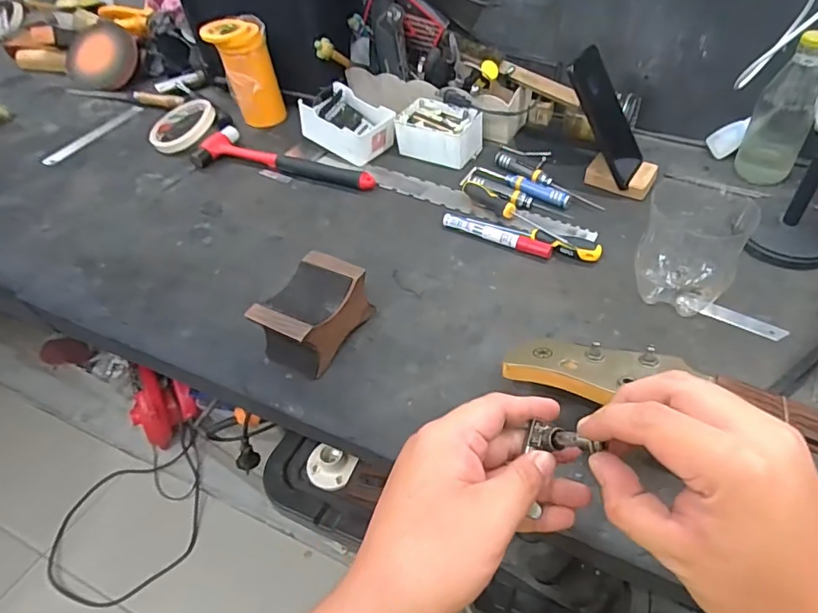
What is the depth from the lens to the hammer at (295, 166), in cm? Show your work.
Edges: (192, 155), (376, 182)
Actual size across the view: about 24.7 cm
Size in pixels = sqrt((376 - 192)^2 + (182 - 155)^2) = 186 px
Focal length: about 510 px
Depth = focal length * actual size / size in pixels = 510 * 24.7 / 186 = 67.7 cm
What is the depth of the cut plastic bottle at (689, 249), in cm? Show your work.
Edges: (706, 186), (674, 306)
Actual size across the view: about 12.0 cm
Size in pixels = sqrt((706 - 674)^2 + (306 - 186)^2) = 124 px
Depth = focal length * actual size / size in pixels = 510 * 12.0 / 124 = 49.4 cm
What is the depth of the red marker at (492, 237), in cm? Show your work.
Edges: (443, 216), (552, 253)
Actual size across the view: about 13.1 cm
Size in pixels = sqrt((552 - 443)^2 + (253 - 216)^2) = 115 px
Depth = focal length * actual size / size in pixels = 510 * 13.1 / 115 = 58.1 cm
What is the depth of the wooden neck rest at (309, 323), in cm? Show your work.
Edges: (361, 266), (269, 358)
Actual size across the view: about 12.0 cm
Size in pixels = sqrt((361 - 269)^2 + (358 - 266)^2) = 130 px
Depth = focal length * actual size / size in pixels = 510 * 12.0 / 130 = 47.1 cm
